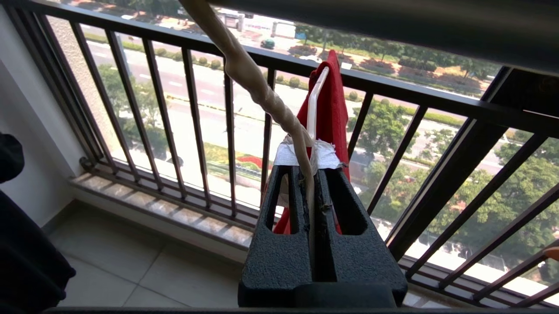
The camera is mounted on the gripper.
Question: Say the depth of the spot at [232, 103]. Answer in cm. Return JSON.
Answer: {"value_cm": 89}

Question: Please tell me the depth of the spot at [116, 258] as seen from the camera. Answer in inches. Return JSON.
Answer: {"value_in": 55}

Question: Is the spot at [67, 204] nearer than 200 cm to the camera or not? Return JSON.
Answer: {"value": true}

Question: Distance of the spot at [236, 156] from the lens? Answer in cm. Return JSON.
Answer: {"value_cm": 105}

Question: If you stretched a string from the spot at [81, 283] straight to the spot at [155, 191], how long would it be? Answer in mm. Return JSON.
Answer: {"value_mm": 553}

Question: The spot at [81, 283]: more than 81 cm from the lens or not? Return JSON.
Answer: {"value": true}

